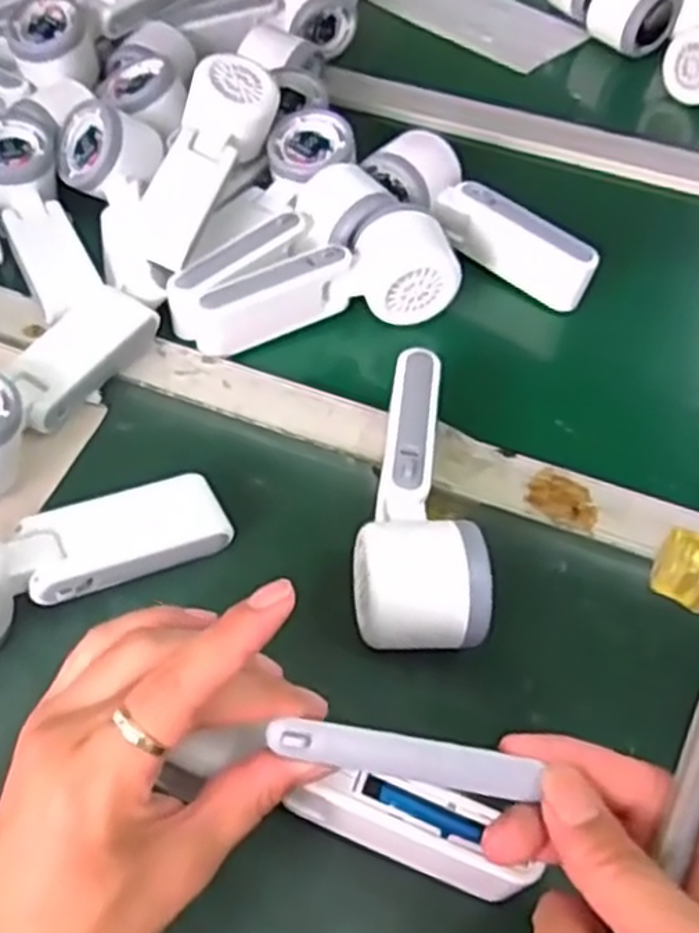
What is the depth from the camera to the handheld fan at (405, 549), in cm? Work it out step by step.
Edges: (423, 348), (422, 650)
Actual size across the view ≈ 15.0 cm
Size in pixels = √((423 − 422)² + (650 − 348)²) = 302 px
Focal length ≈ 890 px
Depth = focal length × actual size / size in pixels = 890 × 15.0 / 302 = 44.2 cm
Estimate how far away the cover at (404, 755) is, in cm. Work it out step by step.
Edges: (266, 731), (542, 784)
Actual size across the view ≈ 9.5 cm
Size in pixels = √((542 − 266)² + (784 − 731)²) = 281 px
Depth = focal length × actual size / size in pixels = 890 × 9.5 / 281 = 30.1 cm
